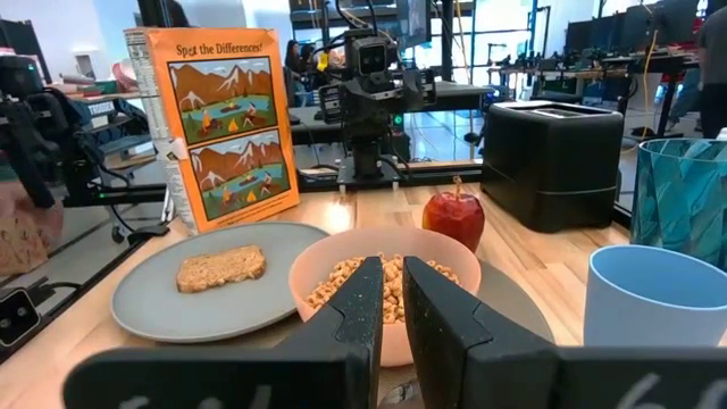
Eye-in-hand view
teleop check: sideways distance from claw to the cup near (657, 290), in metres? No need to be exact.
0.21 to the right
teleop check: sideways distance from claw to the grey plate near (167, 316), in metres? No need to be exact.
0.21 to the left
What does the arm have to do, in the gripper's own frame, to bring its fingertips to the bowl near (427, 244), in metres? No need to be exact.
0.06 to the right / 0.12 down / 0.27 forward
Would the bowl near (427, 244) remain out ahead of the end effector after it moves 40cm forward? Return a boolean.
False
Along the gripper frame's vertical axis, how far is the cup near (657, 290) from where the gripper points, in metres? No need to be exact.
0.10 down
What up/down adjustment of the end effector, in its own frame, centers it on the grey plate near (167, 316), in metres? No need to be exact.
0.19 down
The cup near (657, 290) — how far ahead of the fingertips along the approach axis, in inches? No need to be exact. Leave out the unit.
5
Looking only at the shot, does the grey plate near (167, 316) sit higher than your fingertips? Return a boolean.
False
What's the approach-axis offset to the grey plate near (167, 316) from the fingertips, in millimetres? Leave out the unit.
224
